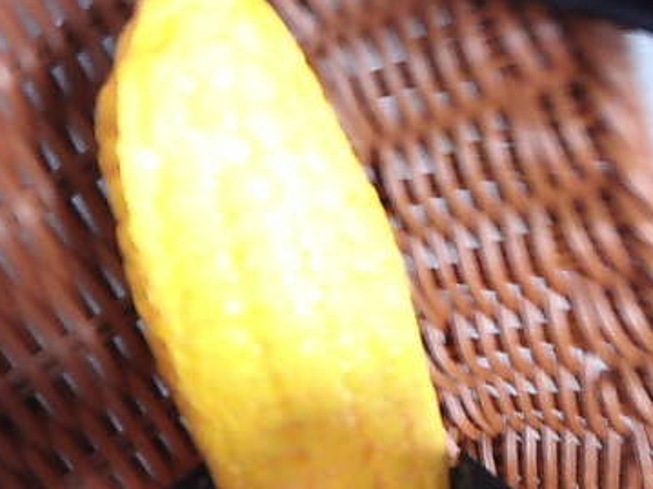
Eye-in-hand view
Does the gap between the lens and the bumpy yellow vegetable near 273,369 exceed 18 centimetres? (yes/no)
No

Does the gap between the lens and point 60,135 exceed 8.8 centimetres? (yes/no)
Yes

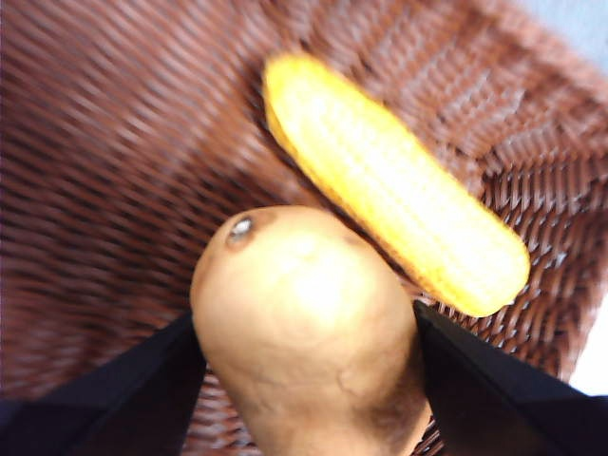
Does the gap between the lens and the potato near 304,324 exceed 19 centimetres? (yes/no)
No

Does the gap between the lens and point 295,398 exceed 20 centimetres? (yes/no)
No

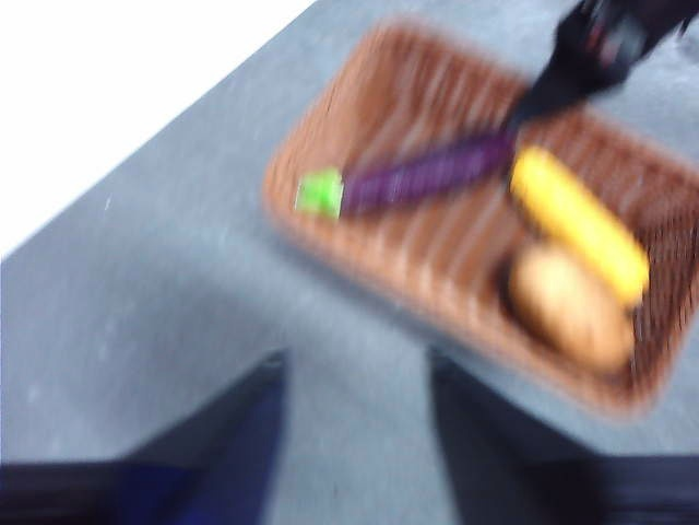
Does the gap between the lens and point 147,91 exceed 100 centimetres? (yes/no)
No

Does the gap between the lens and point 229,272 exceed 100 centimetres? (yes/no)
No

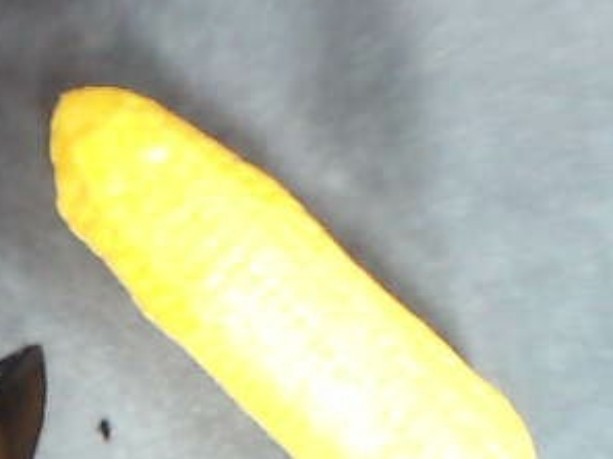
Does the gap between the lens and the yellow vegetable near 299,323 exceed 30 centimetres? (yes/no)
No

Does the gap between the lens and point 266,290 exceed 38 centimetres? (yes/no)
No

